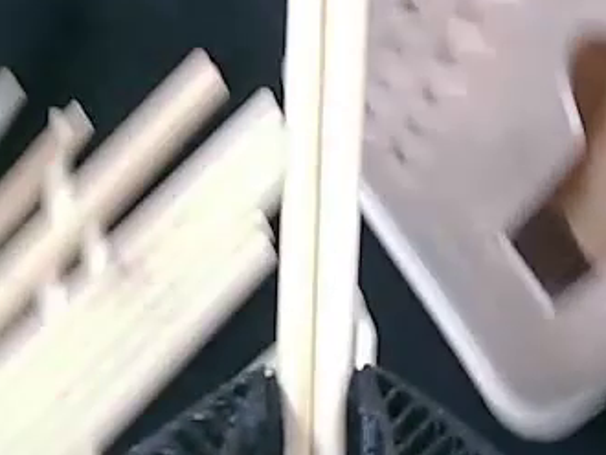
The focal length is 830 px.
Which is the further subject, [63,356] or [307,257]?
[63,356]

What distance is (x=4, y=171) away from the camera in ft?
0.845

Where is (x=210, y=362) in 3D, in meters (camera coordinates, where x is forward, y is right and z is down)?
(0.241, -0.027, 0.039)

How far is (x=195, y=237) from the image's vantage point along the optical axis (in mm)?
256

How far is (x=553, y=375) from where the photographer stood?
0.236m

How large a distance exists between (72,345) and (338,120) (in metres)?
0.139

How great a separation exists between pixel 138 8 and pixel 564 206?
0.531 feet

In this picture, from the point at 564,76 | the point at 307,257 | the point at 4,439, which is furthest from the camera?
the point at 4,439

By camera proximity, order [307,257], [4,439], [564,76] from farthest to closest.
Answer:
[4,439] → [564,76] → [307,257]

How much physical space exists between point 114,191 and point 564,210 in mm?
136

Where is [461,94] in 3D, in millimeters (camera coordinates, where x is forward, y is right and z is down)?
(201, 38, -32)

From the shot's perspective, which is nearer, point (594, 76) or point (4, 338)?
point (594, 76)

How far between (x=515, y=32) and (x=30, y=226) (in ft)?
0.497

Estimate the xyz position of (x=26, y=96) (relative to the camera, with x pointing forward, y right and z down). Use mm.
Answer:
(268, -85, -40)

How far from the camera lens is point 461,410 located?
24.3 cm

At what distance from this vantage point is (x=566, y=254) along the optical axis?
203 millimetres

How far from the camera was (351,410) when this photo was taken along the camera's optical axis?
5.07 inches

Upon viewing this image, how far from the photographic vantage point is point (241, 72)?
0.280 meters

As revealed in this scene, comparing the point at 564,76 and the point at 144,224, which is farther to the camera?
the point at 144,224

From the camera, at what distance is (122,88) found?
0.273 metres

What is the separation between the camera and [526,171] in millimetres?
199

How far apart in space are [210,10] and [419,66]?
0.106 m

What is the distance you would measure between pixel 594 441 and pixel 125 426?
0.450 feet
